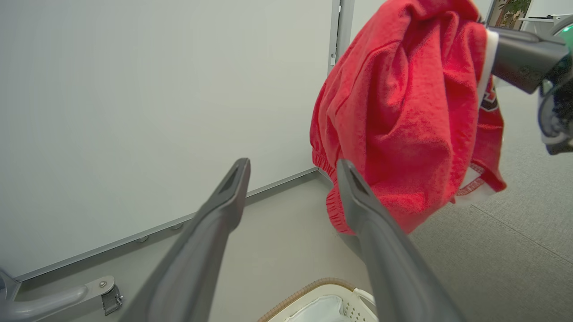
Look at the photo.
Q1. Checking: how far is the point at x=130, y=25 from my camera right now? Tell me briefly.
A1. The camera is 42.8 cm from the point at x=130, y=25.

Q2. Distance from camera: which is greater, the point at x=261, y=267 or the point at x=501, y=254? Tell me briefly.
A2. It would be the point at x=261, y=267.

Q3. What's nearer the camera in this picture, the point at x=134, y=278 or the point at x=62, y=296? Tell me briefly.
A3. Pretty sure it's the point at x=62, y=296.

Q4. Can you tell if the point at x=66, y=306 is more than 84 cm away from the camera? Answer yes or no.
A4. no

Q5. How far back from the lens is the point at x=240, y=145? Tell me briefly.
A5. 70.4 cm.

